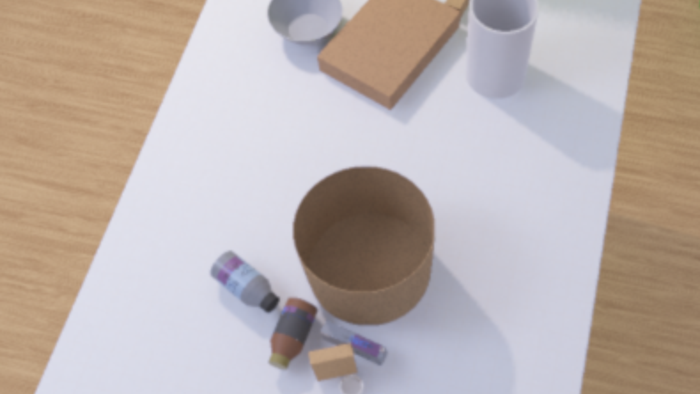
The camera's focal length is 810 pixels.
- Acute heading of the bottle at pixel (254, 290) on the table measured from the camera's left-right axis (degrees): 42°
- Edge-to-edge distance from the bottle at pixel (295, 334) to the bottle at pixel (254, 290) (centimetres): 1.2 cm
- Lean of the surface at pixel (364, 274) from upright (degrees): 90°
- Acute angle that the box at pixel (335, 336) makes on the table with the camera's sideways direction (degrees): 28°
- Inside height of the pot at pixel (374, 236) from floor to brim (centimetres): 13.5 cm
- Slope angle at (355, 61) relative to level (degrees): 0°
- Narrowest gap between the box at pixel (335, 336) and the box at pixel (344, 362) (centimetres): 0.9 cm
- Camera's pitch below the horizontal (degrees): 60°
